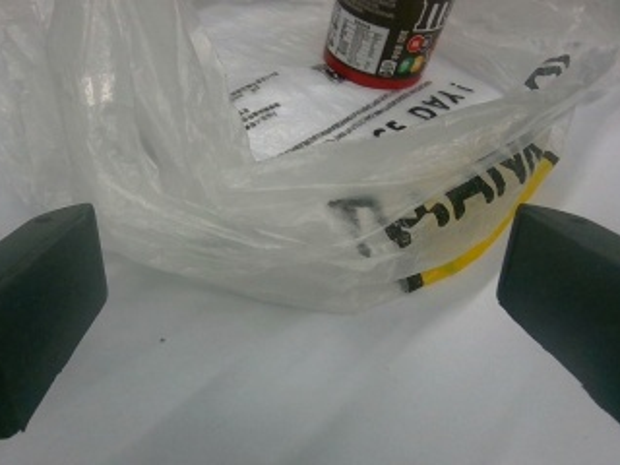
Q: Need the closer of the spot at (396, 392) and the spot at (61, 66) to the camera.
A: The spot at (61, 66).
Q: Next: the spot at (469, 367) or the spot at (609, 167), which is closer to the camera?
A: The spot at (469, 367).
Q: Is the spot at (378, 347) more distant from the camera than 8 cm? True or false?
A: True.
Q: Need the closer of the spot at (39, 154) and the spot at (584, 93) to the camera.
A: The spot at (39, 154).
Q: Tell me how far it is between the spot at (584, 93) and the spot at (378, 347).
A: About 15.8 cm.
Q: The spot at (396, 392) to the spot at (609, 167), how far?
A: About 19.9 cm.
